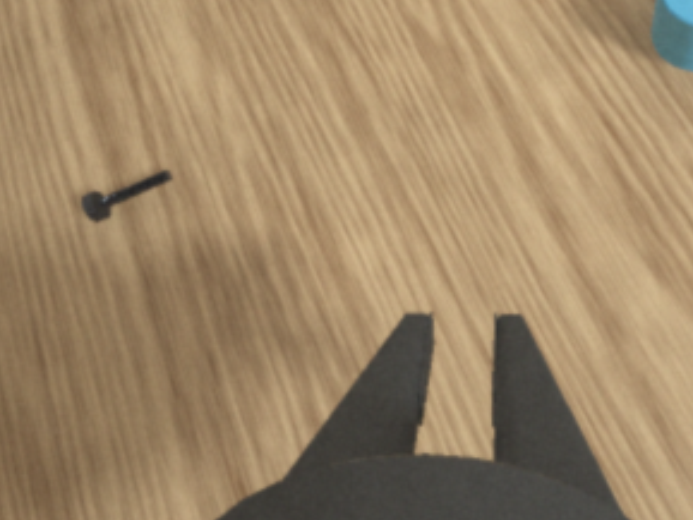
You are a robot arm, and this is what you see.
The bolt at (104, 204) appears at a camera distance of 0.29 m.
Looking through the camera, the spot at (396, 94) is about 0.27 m away.
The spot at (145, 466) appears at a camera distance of 0.27 m.
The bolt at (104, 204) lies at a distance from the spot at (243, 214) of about 0.05 m.
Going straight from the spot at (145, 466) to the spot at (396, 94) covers 0.16 m.
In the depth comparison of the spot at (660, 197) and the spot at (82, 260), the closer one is the spot at (660, 197).
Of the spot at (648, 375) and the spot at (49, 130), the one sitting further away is the spot at (49, 130).
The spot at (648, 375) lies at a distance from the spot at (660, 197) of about 0.06 m.
